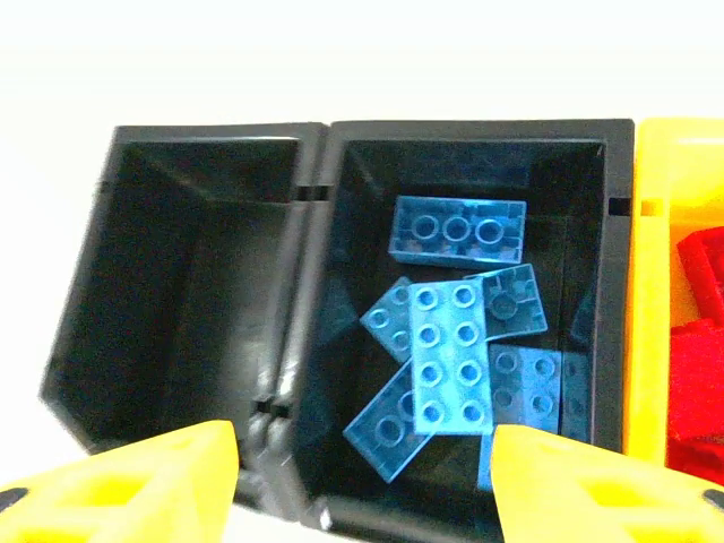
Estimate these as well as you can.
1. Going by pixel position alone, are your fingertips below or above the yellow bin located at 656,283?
below
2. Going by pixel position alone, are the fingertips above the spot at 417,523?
yes
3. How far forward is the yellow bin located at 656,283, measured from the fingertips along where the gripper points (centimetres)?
around 6.1 centimetres
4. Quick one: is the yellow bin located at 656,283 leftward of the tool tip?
no
